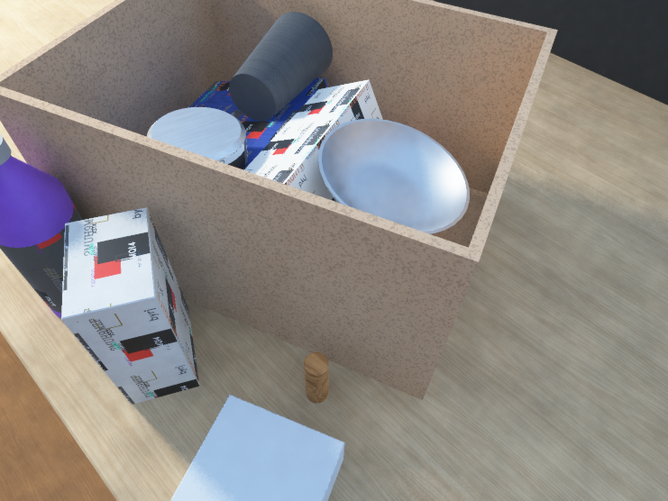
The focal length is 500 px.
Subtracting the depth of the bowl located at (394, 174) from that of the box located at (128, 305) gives -4.8 inches.
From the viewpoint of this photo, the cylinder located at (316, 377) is 16.6 inches away.
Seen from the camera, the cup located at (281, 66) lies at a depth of 19.5 inches.
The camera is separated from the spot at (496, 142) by 22.6 inches.
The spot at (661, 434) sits 17.9 inches from the camera.
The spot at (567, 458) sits 17.4 inches from the camera.
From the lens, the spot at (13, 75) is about 16.1 inches away.
